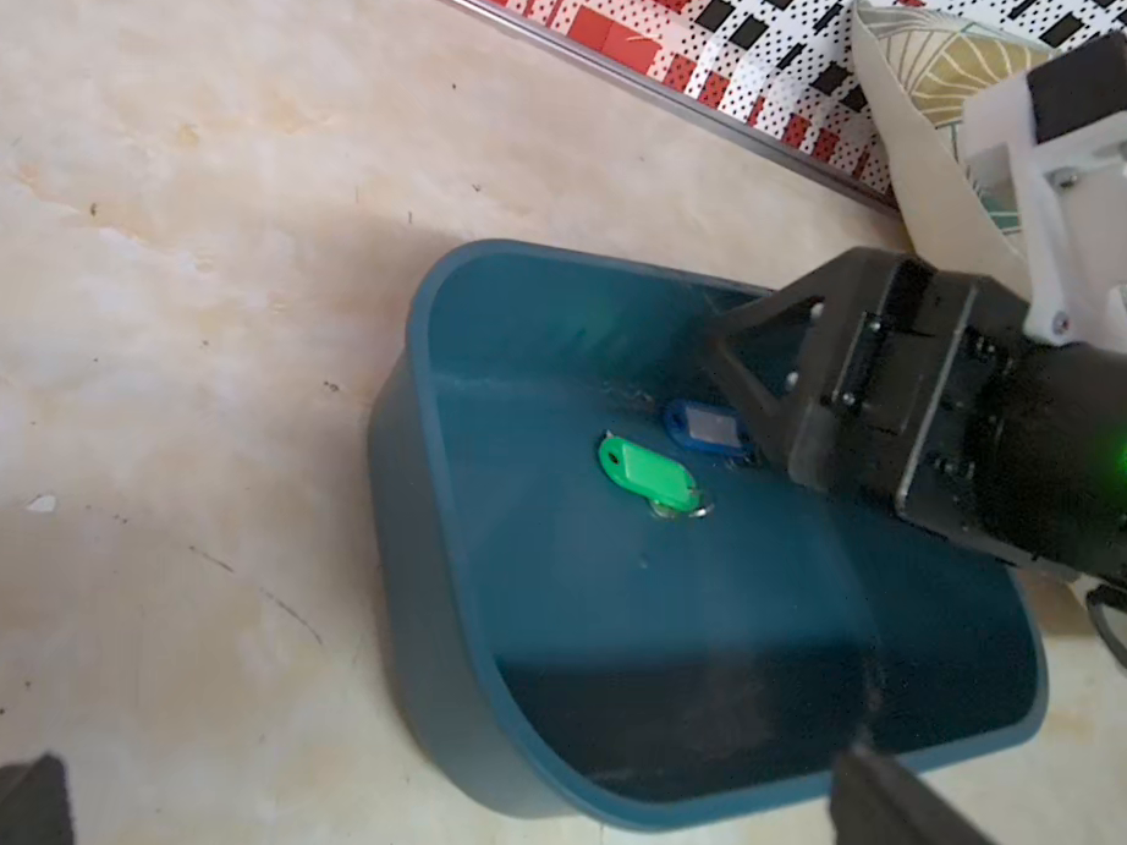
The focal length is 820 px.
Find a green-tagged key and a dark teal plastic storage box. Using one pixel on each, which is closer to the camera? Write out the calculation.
Green-tagged key: pixel (638, 471), depth ≈ 32.8 cm
Dark teal plastic storage box: pixel (630, 659), depth ≈ 29.0 cm
Depths: 29.0 < 32.8
Closer: dark teal plastic storage box
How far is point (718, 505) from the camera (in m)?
0.350
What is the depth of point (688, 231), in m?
0.464
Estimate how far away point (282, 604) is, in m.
0.244
